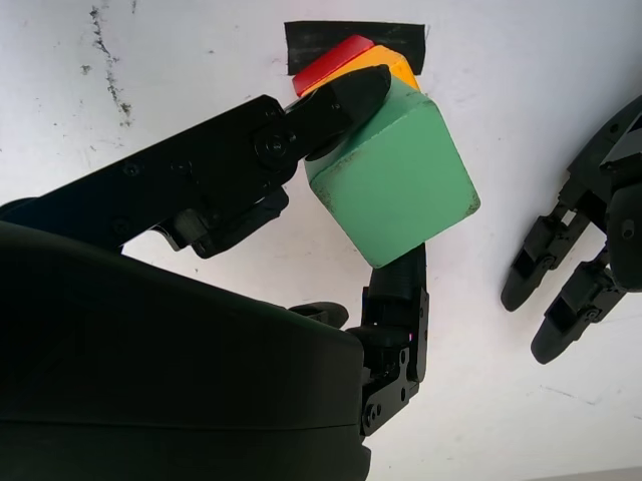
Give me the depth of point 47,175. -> 26 cm.
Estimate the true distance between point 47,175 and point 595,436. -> 72 cm.
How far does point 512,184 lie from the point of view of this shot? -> 31 cm.
